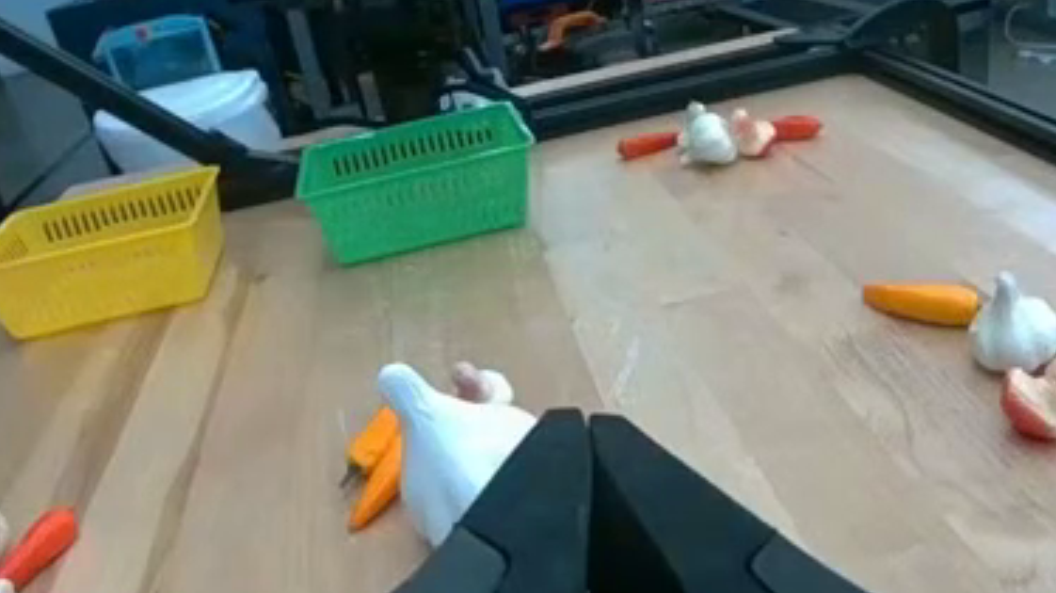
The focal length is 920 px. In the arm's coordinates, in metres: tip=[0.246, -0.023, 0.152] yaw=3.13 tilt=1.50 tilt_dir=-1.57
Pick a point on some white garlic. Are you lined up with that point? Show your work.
White garlic: at (1020, 331)
Spot straight below the gripper: below the image
Error right in the image ≈ 0.162 m
Error up in the image ≈ 0.225 m
Image right, in the arm's axes = (cos(yaw), sin(yaw)) = (cos(3.13), sin(3.13)) = (-1.000, 0.012)
Image up, in the arm's axes = (-sin(yaw), cos(yaw)) = (-0.012, -1.000)
Move = error right * image right + error up * image up = 0.162 * (-1.000, 0.012) + 0.225 * (-0.012, -1.000) = (-0.165, -0.223) m
New position = tip + move = (0.246, -0.023) + (-0.165, -0.223) = (0.081, -0.246) m
Length of the move = sqrt((-0.165)^2 + (-0.223)^2) = 0.277 m
Lined up (within 0.02 m)? 0.277 >= 0.02, so no
